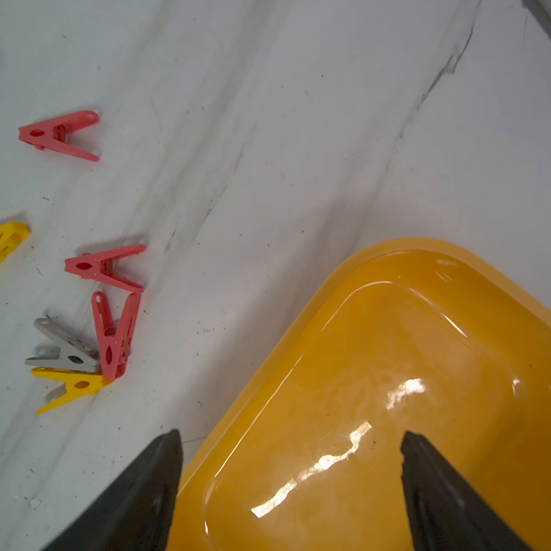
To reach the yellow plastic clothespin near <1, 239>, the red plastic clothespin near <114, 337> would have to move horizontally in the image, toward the left.
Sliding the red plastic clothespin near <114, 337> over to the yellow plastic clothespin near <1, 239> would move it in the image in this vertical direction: up.
